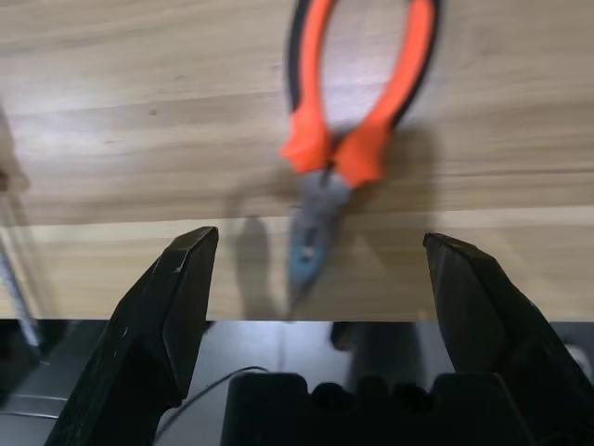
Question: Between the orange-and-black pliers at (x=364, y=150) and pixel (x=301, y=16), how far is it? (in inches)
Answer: They're about 2.4 inches apart.

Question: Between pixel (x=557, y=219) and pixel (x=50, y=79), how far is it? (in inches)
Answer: They're about 9.7 inches apart.

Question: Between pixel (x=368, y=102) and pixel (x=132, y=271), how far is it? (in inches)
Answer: They're about 5.7 inches apart.

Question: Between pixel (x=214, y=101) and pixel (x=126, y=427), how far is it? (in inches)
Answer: They're about 5.5 inches apart.

